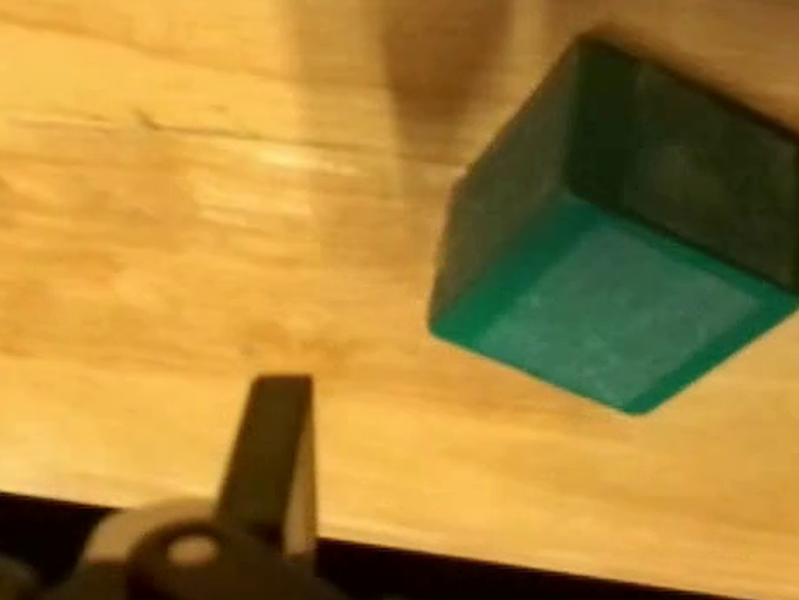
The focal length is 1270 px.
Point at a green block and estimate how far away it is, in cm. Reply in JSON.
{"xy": [620, 236], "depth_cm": 15.6}
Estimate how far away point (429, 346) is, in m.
0.237
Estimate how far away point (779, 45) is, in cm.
16.5
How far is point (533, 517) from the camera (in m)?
0.287
